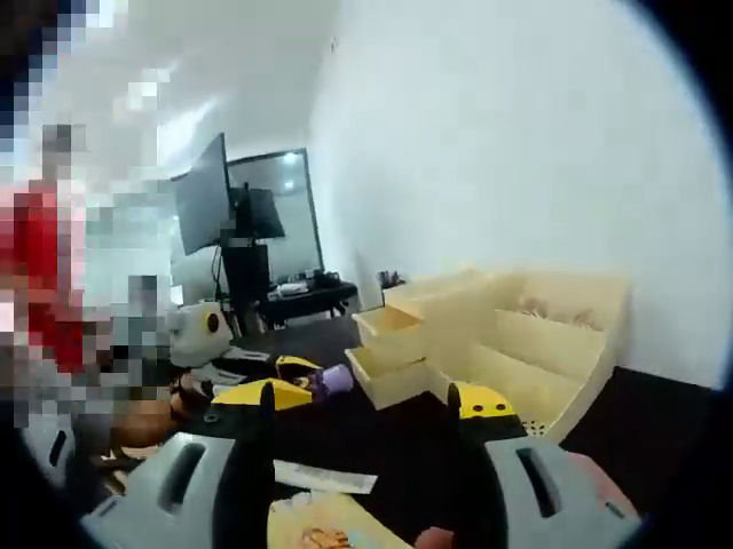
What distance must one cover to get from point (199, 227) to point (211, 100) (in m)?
1.55

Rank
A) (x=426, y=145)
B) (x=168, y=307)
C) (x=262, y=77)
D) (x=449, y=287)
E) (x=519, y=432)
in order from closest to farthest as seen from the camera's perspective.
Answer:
(x=519, y=432) → (x=168, y=307) → (x=449, y=287) → (x=426, y=145) → (x=262, y=77)

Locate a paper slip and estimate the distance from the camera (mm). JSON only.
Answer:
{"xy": [323, 476], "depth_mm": 173}

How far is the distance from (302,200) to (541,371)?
2.79 metres

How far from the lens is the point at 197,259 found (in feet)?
7.73

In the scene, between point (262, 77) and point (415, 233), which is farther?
point (262, 77)

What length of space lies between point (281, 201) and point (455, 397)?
2.86 metres

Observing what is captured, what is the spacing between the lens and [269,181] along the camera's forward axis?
2563mm

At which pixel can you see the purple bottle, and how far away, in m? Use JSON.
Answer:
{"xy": [336, 378], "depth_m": 0.205}

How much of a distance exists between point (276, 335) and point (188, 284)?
7.785ft

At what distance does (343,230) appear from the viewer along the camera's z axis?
5.422 ft

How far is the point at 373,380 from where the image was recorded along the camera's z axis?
0.999ft

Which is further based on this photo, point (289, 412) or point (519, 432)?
point (289, 412)

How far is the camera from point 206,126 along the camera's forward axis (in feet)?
5.44

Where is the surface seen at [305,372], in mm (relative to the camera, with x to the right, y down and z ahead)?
(-67, 113, 257)

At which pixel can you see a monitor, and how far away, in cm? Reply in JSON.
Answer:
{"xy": [204, 195], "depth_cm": 75.0}

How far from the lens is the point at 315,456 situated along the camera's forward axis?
22.6 centimetres

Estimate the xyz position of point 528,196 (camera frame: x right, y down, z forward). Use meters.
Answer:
(0.286, -0.135, 0.334)

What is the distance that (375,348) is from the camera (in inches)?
13.06

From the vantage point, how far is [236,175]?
2.46 m
